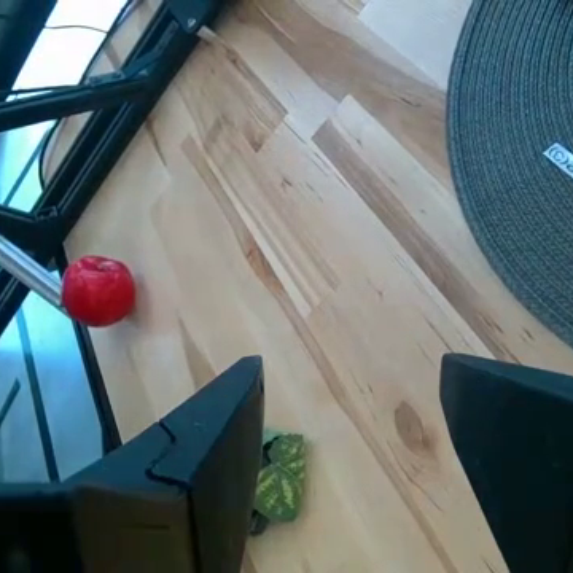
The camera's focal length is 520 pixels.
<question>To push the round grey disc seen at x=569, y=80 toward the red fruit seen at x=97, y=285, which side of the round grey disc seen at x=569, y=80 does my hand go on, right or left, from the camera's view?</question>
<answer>right</answer>
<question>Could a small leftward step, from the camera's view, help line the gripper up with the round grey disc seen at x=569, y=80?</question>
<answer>no</answer>
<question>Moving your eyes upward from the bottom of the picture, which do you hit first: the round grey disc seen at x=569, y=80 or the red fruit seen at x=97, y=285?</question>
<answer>the red fruit</answer>
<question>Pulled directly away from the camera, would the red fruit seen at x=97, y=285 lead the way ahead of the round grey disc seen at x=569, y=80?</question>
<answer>yes</answer>
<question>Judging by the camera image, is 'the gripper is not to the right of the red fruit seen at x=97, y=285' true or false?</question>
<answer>false</answer>
